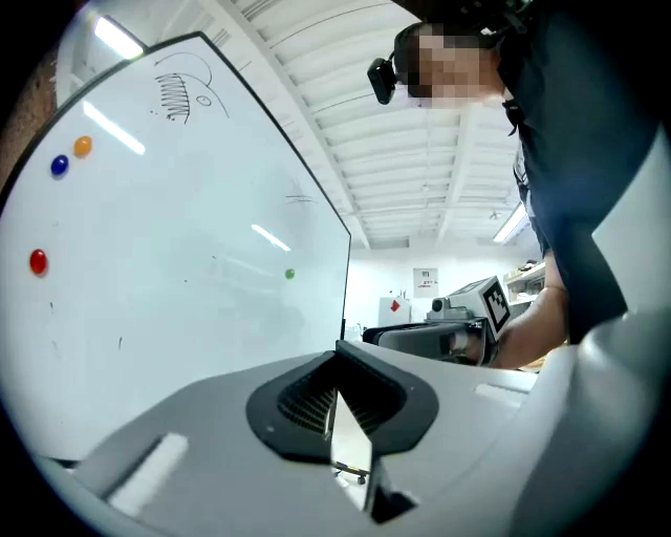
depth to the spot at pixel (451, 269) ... 2.82 meters.
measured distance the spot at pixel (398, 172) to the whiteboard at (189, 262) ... 2.27 meters.
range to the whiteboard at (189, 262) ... 0.22 meters.
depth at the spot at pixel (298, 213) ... 0.54 meters.
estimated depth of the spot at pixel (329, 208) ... 0.77 meters.
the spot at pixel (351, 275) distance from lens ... 3.53 meters.
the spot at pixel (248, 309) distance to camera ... 0.35 meters.
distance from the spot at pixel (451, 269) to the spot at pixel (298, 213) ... 3.38 meters.
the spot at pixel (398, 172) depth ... 1.81 meters.
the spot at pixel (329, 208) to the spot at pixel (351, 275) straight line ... 2.83 meters.
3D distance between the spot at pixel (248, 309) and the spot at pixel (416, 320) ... 3.15 meters.
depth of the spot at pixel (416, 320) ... 2.79 meters.
